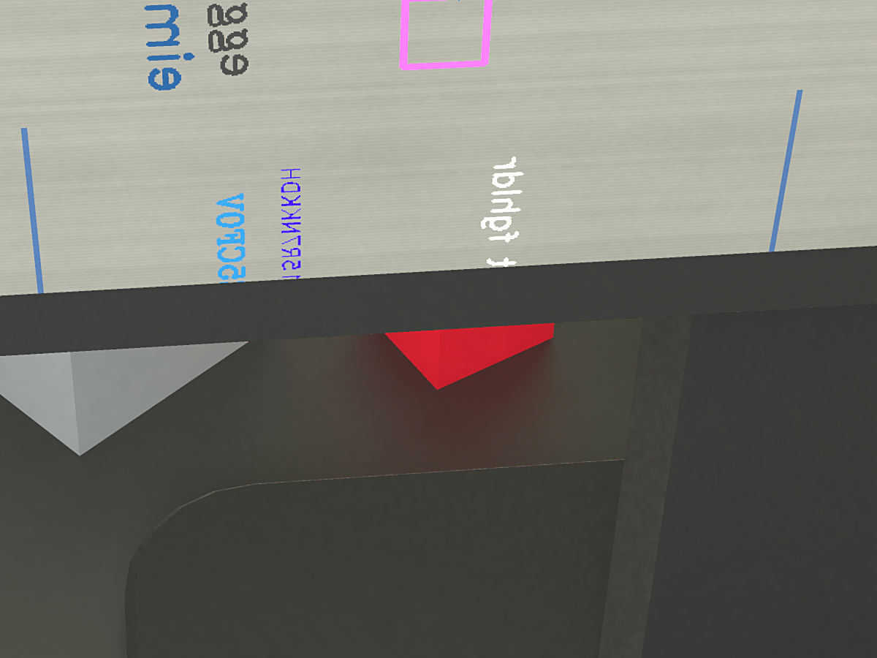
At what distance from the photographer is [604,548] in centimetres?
45.5

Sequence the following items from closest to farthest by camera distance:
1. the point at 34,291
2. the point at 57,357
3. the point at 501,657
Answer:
the point at 34,291 → the point at 501,657 → the point at 57,357

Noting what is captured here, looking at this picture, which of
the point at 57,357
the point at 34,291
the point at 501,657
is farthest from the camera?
the point at 57,357

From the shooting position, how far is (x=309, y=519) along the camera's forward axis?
0.46 m

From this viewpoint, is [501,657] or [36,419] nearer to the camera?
[501,657]

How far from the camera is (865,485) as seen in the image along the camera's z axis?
0.37m

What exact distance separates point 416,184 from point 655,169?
30mm

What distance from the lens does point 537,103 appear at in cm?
29.5

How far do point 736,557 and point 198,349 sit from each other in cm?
15.5

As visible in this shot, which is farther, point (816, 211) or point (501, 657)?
point (501, 657)

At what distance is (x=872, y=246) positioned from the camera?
1.047 feet

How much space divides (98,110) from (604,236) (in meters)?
0.07

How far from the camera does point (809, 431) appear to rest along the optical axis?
357 mm

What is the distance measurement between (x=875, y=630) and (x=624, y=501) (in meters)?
0.04

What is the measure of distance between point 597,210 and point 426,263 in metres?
0.02

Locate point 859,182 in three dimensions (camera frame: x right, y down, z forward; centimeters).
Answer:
(5.4, -1.9, 31.0)

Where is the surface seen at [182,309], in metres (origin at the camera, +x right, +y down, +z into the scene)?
(-0.033, -0.002, 0.312)

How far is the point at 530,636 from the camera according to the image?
1.441ft

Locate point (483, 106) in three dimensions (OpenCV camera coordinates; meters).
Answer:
(0.005, -0.027, 0.294)

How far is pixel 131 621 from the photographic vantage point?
1.441ft

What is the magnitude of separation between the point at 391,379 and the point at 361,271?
0.625ft

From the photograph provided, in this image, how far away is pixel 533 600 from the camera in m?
0.45
